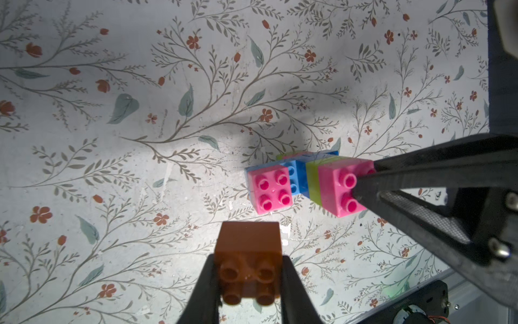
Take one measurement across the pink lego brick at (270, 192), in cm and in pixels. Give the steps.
True span ≈ 3.3 cm
Edge pixels: (265, 168), (275, 210)
Span in pixels = √((275 - 265)² + (210 - 168)²) = 43 px
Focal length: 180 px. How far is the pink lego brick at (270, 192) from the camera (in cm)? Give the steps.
Distance = focal length · true span / span in pixels = 180 · 3.3 / 43 = 13.8 cm
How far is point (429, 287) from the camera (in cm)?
31.9
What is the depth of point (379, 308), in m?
0.300
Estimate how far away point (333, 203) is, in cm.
12.5
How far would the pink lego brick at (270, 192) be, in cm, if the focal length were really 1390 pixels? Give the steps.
Distance = focal length · true span / span in pixels = 1390 · 3.3 / 43 = 106.7 cm
